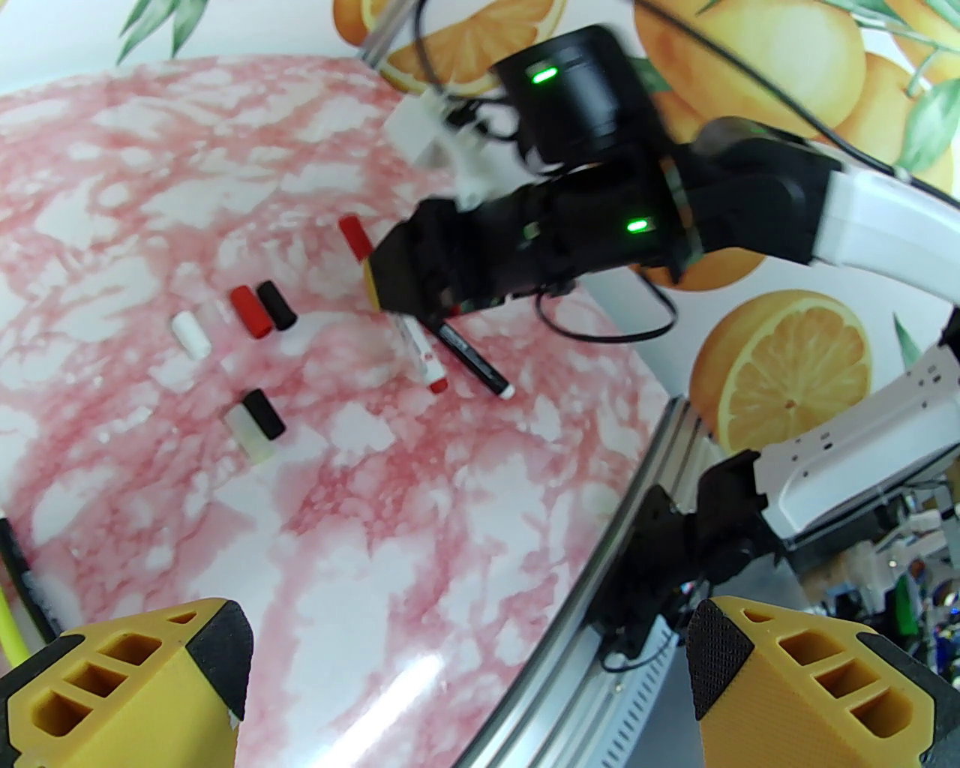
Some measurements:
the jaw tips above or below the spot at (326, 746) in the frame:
above
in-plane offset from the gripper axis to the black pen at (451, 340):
right 0.8cm, down 7.6cm
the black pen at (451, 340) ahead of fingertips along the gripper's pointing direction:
33.3cm
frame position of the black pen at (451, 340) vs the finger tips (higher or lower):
higher
